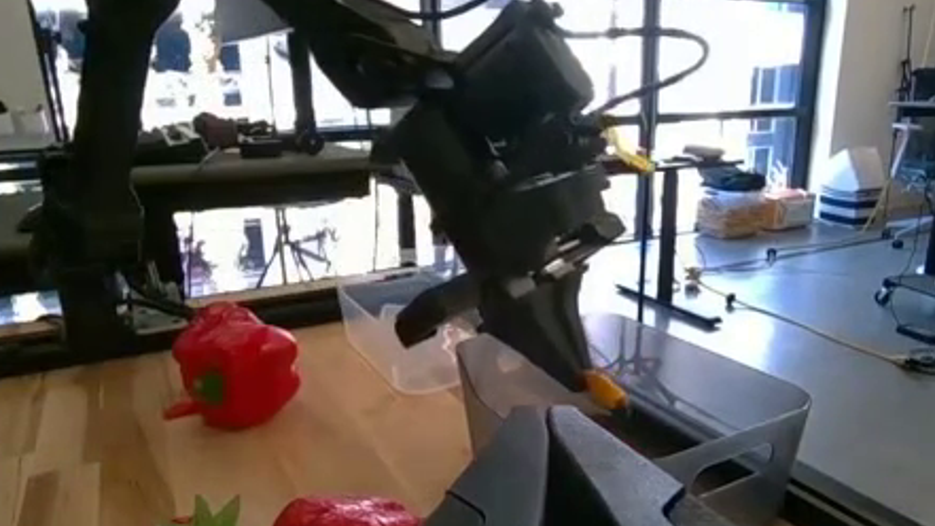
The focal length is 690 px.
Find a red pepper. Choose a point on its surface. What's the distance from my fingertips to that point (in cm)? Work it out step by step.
Where the fingertips would meet: at (558, 439), depth: about 10.9 cm
Red pepper: at (234, 355), depth: about 51.6 cm
Ahead = object depth - fingertip depth = 51.6 - 10.9 = 40.7 cm
Right of the fingertips: about -20.2 cm
Down from the fingertips: about 0.7 cm
Distance = sqrt(ahead^2 + right^2 + down^2) = sqrt(40.7^2 + (-20.2)^2 + 0.7^2) = 45.4 cm
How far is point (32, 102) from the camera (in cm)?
265.1
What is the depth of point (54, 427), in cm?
54.0
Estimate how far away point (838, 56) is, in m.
4.412
